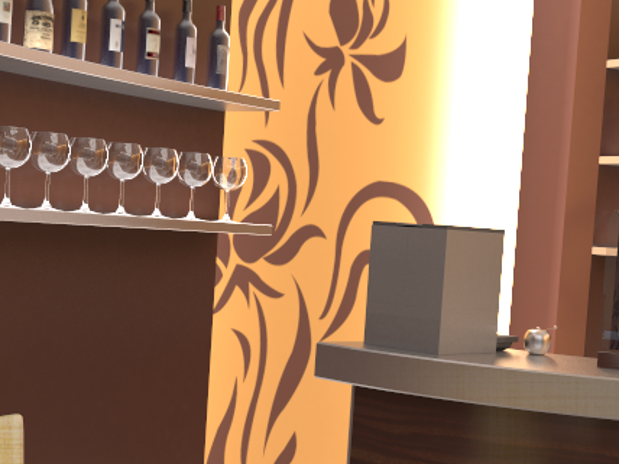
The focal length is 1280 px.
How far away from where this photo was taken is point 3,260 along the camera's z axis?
3737 millimetres

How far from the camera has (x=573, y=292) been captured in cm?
607

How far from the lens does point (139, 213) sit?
424 cm

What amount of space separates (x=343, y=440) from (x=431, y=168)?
1.41 meters

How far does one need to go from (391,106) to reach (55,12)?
254 cm

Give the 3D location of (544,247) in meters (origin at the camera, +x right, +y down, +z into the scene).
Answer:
(1.32, 0.09, 7.17)

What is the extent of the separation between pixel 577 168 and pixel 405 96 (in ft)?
2.92

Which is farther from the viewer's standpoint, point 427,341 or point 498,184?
point 498,184

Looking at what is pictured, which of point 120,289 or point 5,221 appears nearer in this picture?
point 5,221

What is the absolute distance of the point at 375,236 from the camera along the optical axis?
352cm

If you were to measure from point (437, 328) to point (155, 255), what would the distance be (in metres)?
1.29

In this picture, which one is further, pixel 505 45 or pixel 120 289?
pixel 505 45

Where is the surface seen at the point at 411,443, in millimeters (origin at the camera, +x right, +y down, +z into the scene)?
(266, 551, 3317)

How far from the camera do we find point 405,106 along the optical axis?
6212 mm

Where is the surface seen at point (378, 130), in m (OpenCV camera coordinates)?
(0.33, -0.48, 6.10)

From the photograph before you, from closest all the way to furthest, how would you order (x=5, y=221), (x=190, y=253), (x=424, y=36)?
(x=5, y=221)
(x=190, y=253)
(x=424, y=36)

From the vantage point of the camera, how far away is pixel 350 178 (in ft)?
19.7

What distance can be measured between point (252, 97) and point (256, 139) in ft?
4.45

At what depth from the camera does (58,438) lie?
3.98 m

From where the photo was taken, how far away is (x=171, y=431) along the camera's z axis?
4.41 m

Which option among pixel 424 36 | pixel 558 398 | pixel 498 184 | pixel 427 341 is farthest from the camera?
pixel 498 184

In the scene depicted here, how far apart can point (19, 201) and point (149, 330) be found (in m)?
0.74

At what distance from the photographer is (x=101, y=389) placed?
413cm
